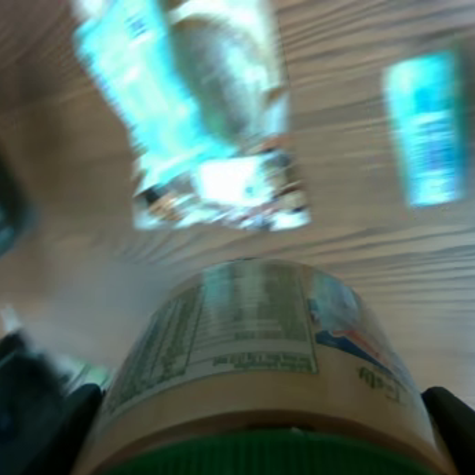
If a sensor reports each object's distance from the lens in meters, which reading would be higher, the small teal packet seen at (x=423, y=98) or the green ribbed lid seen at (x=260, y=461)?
the small teal packet
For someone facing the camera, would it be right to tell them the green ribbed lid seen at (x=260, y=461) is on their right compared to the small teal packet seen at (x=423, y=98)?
yes
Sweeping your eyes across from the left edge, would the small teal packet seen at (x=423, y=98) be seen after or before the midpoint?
after
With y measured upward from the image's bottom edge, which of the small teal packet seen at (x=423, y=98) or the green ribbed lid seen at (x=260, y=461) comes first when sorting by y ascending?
the green ribbed lid
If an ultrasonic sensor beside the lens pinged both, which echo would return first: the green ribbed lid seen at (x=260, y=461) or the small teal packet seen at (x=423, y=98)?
the green ribbed lid
